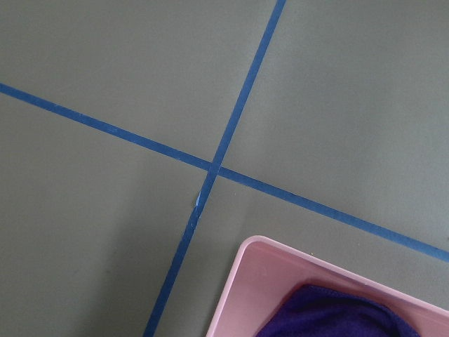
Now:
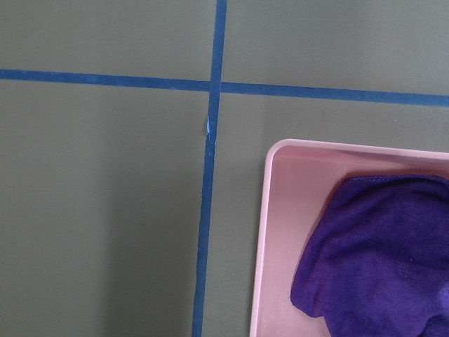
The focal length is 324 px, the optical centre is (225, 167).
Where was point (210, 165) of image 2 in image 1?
[188, 235]
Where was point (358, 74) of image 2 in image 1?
[336, 196]
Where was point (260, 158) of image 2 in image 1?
[235, 242]
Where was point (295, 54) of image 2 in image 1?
[288, 163]
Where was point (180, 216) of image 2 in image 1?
[146, 275]
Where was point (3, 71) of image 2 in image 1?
[37, 99]
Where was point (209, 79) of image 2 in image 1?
[211, 161]
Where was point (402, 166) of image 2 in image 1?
[356, 287]
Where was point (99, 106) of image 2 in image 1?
[110, 154]
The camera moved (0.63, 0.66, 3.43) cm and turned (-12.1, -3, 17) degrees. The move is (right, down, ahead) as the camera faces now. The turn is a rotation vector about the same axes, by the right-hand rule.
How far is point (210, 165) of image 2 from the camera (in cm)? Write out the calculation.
Match in image 1: (188, 235)
Lens distortion: small
Without the rotation = (188, 235) rotated by (12.1, 3, -17) degrees = (217, 172)
Parallax in x = 217 - 210 = 7 px, too small to triangulate
Estimated depth ≈ 31.2 cm
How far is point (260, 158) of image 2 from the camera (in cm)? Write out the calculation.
Match in image 1: (235, 242)
Lens distortion: small
Without the rotation = (235, 242) rotated by (12.1, 3, -17) degrees = (263, 165)
Parallax in y = 165 - 158 = 7 px, too small to triangulate
Estimated depth ≈ 30.9 cm
